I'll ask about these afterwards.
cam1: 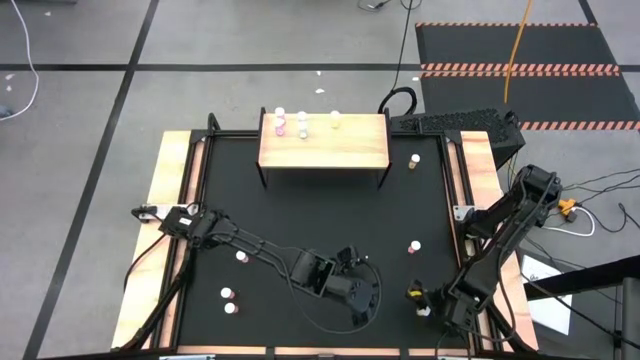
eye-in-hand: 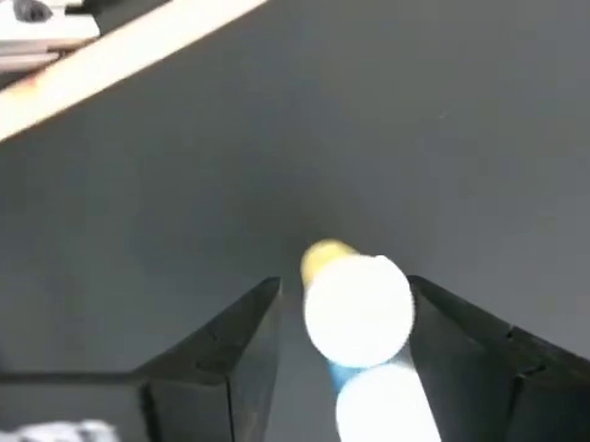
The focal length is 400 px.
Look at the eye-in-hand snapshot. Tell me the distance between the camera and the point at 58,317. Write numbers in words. One hundred fifty-one millimetres.
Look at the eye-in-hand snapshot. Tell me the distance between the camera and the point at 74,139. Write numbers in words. One hundred forty-seven millimetres.
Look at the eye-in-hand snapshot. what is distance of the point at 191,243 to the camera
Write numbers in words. One hundred fifty-two millimetres.
